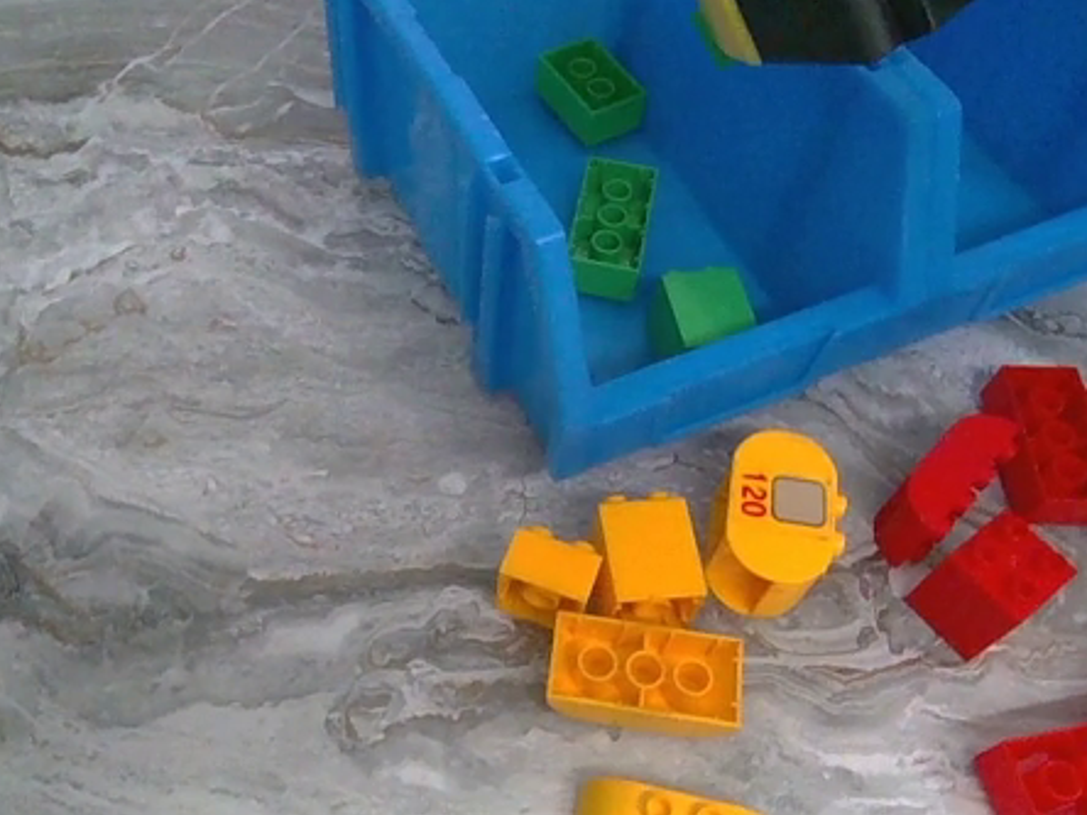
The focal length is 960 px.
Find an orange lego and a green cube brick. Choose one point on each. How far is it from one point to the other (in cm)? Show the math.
Orange lego: pixel (615, 674), depth ≈ 33.0 cm
Green cube brick: pixel (698, 307), depth ≈ 37.8 cm
Offset in the image plane ≈ 14.4 cm
Depth offset = 37.8 − 33.0 = 4.8 cm
Total distance = √(offset in the image plane² + depth offset²) = √(14.4² + 4.8²) = 15.2 cm
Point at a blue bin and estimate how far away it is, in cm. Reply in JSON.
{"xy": [899, 199], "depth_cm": 33.4}
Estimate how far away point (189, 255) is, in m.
0.432
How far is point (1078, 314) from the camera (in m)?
0.428
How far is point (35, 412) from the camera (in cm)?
39.0
